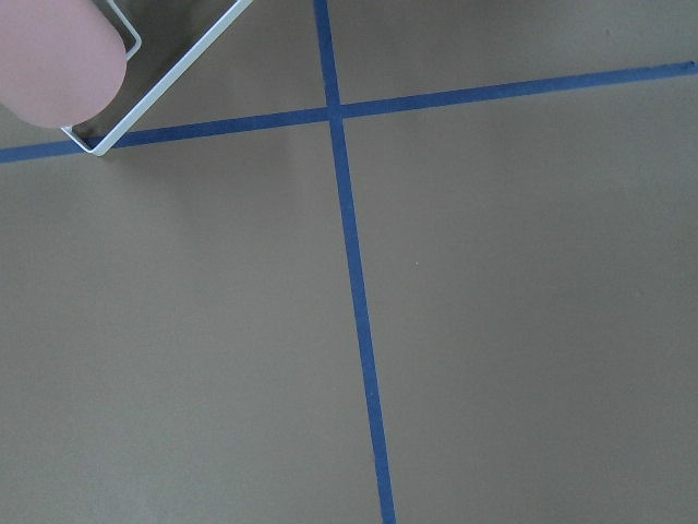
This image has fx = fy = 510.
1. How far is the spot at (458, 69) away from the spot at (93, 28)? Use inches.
~9.3in.
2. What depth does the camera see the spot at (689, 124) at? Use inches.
~14.7in.
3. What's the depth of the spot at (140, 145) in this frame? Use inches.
~14.3in.
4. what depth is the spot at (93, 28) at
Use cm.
~27.0cm.
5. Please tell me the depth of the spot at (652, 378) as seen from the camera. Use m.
~0.381m.
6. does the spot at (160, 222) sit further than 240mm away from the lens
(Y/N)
Y.
